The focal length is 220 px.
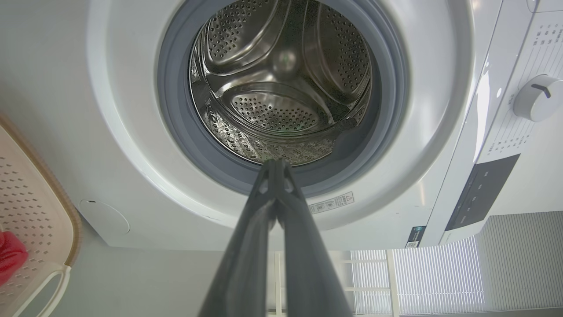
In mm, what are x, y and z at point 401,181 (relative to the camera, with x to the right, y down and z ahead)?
(197, 46, 348)

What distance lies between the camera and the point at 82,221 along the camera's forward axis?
478mm

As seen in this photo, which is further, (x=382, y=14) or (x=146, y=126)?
(x=146, y=126)

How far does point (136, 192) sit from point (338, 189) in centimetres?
37.0

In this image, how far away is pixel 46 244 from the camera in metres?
0.328

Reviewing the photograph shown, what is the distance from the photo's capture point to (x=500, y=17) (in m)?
0.212

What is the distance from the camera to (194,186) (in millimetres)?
403

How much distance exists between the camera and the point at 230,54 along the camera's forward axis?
63.2 centimetres

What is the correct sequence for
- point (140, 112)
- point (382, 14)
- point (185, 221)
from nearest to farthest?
point (382, 14)
point (140, 112)
point (185, 221)

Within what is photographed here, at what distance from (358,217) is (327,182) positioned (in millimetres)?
90

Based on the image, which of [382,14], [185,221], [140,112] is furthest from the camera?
[185,221]

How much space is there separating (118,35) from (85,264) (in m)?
0.516

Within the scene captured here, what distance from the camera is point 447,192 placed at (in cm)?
34.1

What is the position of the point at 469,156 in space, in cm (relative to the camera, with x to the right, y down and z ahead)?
(27.4, 0.4, 30.3)

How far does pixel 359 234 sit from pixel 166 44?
1.431 feet

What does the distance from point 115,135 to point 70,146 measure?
0.100 meters

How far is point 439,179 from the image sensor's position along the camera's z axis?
0.328 meters

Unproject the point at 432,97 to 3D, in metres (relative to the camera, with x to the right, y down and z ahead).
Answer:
(0.198, -0.073, 0.276)

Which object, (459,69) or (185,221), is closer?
(459,69)

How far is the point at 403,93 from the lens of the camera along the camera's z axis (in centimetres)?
27.8

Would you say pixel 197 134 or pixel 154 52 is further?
pixel 197 134

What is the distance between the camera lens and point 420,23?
0.235 meters

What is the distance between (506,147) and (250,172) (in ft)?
1.348
